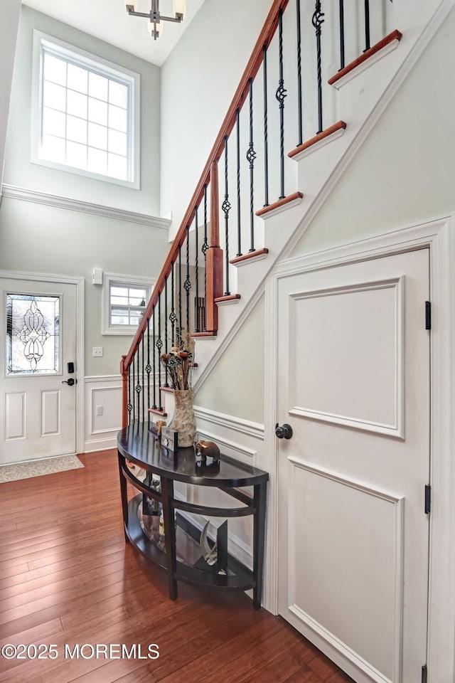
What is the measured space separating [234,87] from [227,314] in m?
2.92

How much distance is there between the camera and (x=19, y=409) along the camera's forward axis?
12.6ft

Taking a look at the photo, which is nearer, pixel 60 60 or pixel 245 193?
pixel 245 193

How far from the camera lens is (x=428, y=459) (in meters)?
1.09

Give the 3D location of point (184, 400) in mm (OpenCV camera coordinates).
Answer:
(-263, 359, 2068)

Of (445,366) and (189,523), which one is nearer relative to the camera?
(445,366)

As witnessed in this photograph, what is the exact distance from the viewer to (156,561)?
6.18 ft

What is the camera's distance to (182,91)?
445 centimetres

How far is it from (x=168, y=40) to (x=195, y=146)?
1727mm

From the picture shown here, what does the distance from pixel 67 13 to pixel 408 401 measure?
5776mm

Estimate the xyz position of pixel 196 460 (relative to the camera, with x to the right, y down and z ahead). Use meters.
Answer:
(-0.17, 0.65, 1.84)

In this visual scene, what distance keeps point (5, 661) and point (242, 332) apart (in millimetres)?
1813

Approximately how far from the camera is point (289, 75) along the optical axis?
8.87 ft

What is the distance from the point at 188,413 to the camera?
2074 mm

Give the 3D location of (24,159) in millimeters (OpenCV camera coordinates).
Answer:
(-2389, -2146, 3977)

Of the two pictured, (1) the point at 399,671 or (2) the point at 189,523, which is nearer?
(1) the point at 399,671

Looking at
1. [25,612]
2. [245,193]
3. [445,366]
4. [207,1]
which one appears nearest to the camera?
[445,366]

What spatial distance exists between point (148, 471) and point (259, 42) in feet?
7.57

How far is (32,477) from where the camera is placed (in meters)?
3.48

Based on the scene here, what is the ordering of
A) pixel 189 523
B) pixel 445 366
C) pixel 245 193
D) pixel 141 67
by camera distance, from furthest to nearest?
pixel 141 67 → pixel 245 193 → pixel 189 523 → pixel 445 366

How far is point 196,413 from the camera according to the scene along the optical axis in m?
2.29

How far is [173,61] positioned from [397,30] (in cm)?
468

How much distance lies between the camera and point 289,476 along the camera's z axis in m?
1.60
